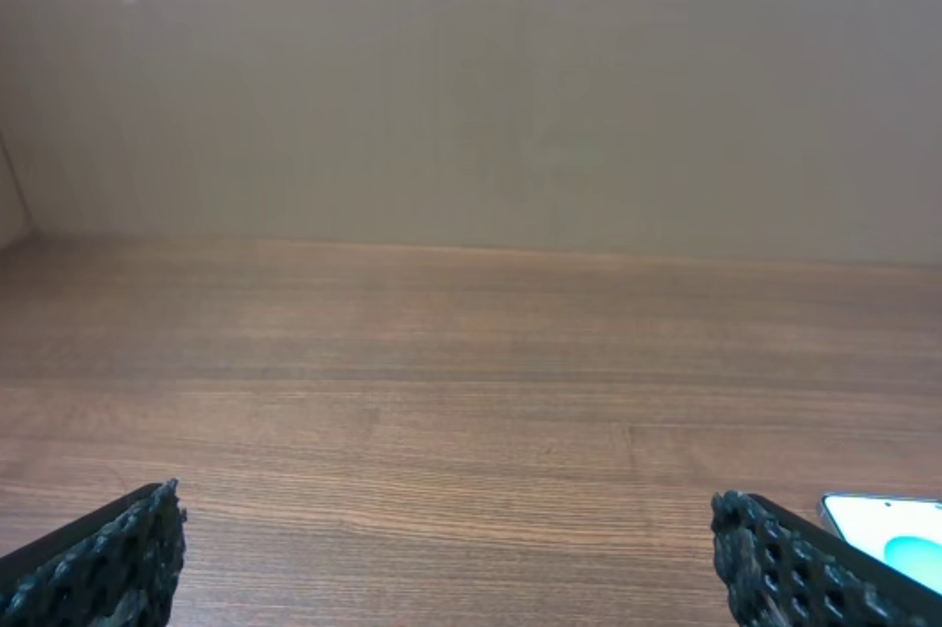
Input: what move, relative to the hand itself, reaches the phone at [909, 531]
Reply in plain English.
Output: Go 23.3 centimetres right, 15.9 centimetres down and 14.6 centimetres forward.
